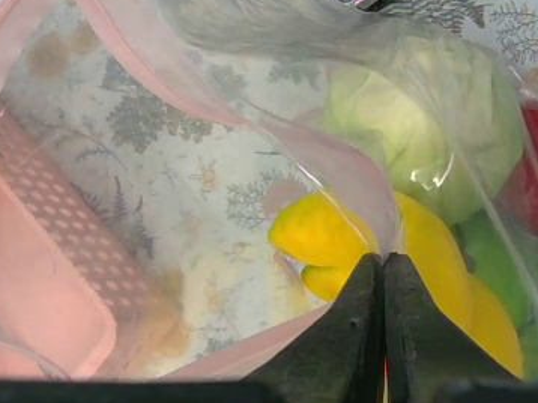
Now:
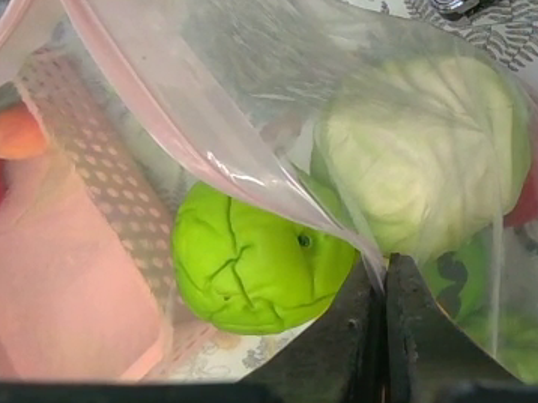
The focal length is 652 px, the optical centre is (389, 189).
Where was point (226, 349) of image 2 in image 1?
[174, 357]
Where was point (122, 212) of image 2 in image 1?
[59, 226]
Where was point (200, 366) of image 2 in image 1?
[150, 378]
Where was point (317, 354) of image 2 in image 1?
on the gripper
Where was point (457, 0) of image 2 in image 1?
out of view
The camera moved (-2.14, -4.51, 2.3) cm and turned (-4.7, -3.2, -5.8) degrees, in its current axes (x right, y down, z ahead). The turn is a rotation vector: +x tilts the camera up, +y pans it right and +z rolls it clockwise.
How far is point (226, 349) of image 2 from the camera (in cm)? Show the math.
Same point in image 1: (174, 357)
Lens distortion: small
Without the rotation = (174, 357) rotated by (4.7, 3.2, 5.8) degrees = (204, 279)
Disparity in y = 279 - 349 = -70 px
Pixels from centre = 279 - 189 = 90 px
Depth = (focal length * move down - pixels from centre * move ahead) / disparity = (652 * (-4.51) - 90 * 2.3) / (-70) = (-2940.52 - 207) / (-70) = -3147.52 / (-70) = 45.0 cm
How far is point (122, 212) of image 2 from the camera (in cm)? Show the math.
Same point in image 1: (59, 226)
Lens distortion: small
Without the rotation = (59, 226) rotated by (4.7, 3.2, 5.8) degrees = (104, 141)
Disparity in y = 141 - 212 = -71 px
Pixels from centre = 141 - 189 = -48 px
Depth = (focal length * move down - pixels from centre * move ahead) / disparity = (652 * (-4.51) - (-48) * 2.3) / (-71) = (-2940.52 - (-110.4)) / (-71) = -2830.12 / (-71) = 39.9 cm
